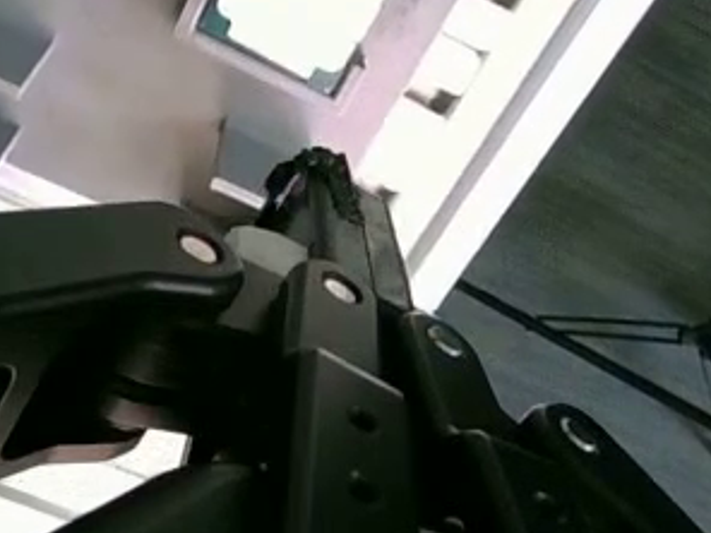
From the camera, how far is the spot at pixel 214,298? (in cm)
The camera is 11.0 centimetres from the spot at pixel 214,298.
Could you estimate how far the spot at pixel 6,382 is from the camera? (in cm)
That's 9.6 centimetres.
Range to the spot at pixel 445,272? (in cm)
35.5 centimetres, roughly.
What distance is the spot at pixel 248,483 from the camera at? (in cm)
Somewhere near 9.0 centimetres.
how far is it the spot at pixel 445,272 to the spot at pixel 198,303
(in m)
Just about 0.251 metres.
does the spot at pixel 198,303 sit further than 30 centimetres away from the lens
no
